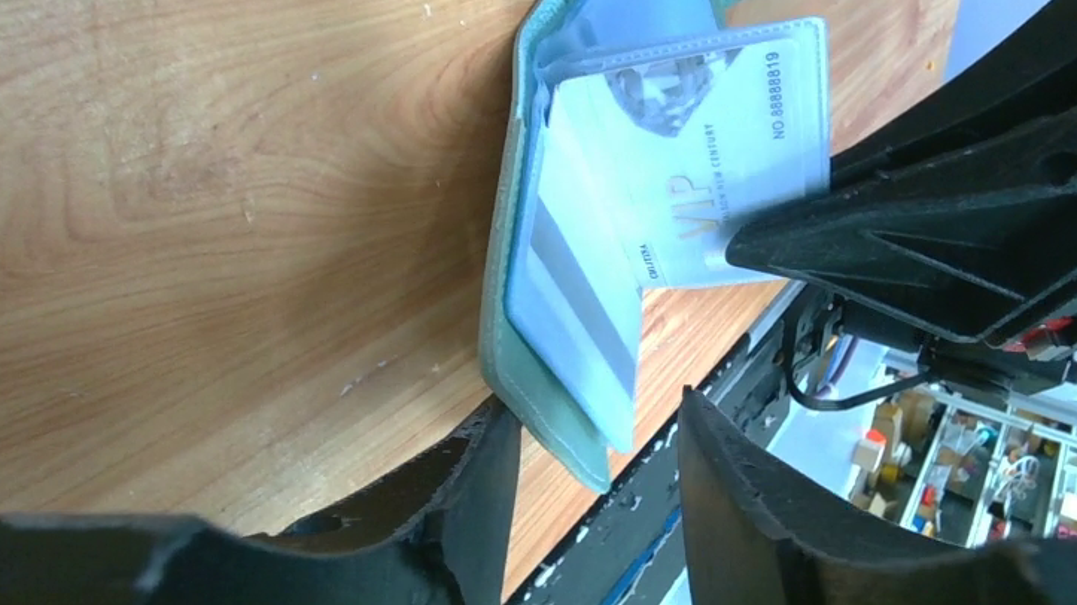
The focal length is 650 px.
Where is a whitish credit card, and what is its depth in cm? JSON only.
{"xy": [697, 118], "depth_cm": 15.1}
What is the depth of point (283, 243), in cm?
11.9
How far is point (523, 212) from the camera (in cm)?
12.8
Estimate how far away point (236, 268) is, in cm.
11.3
